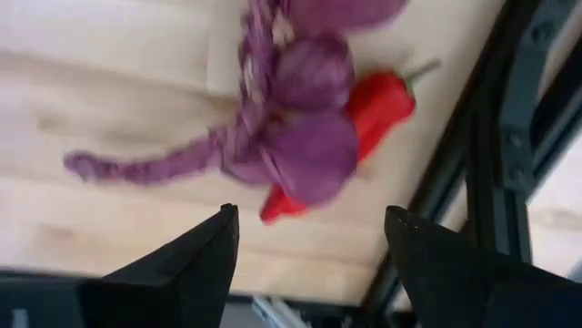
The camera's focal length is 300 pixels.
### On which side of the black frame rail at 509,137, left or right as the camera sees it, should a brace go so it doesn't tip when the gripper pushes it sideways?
Right

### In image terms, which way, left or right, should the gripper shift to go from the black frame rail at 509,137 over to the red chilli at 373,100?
Left

